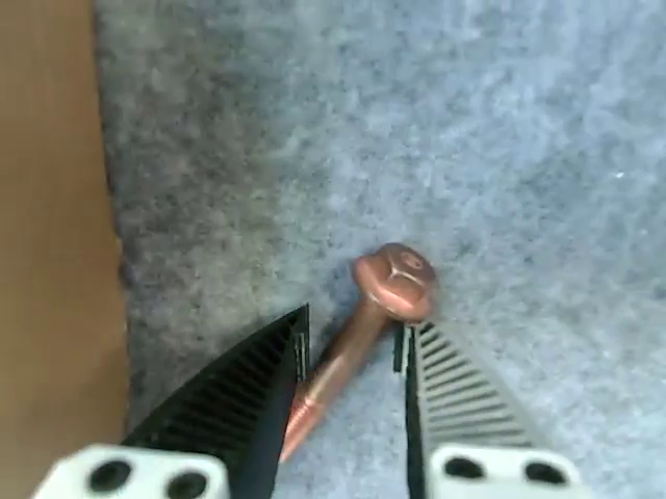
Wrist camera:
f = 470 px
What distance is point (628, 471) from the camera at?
0.140 m
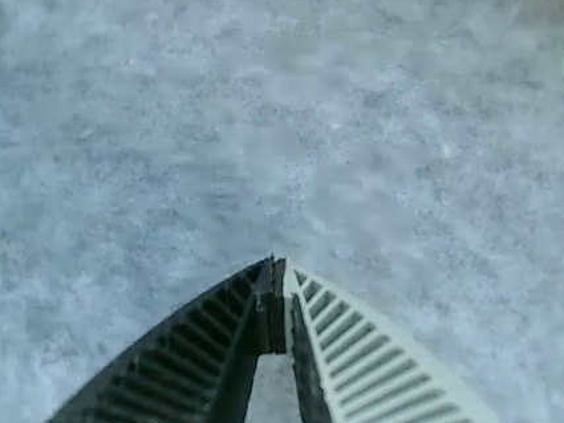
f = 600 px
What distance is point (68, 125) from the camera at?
0.134 m
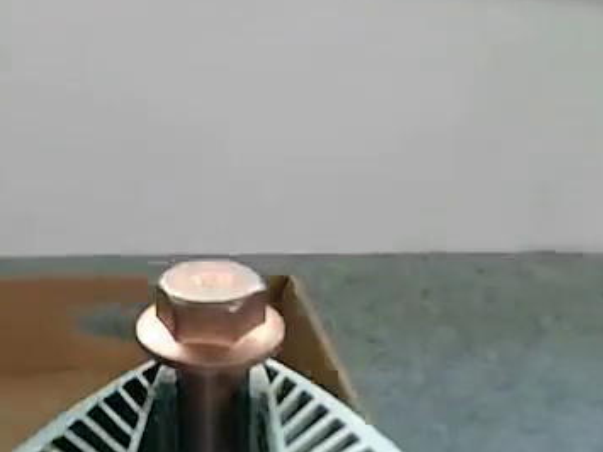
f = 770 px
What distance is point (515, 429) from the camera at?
0.461 m
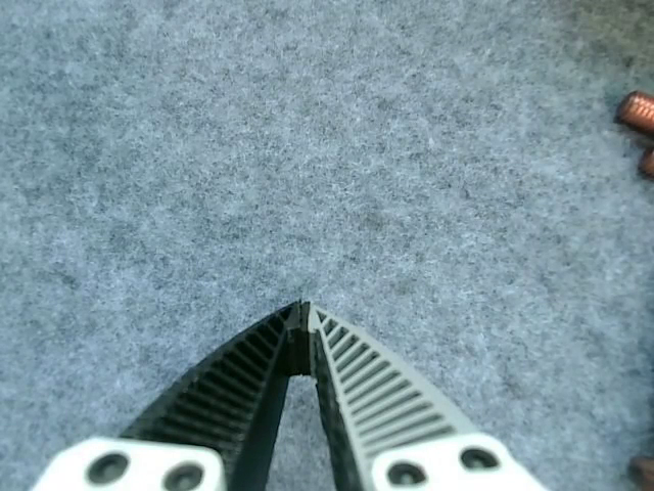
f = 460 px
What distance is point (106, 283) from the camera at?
0.138 m
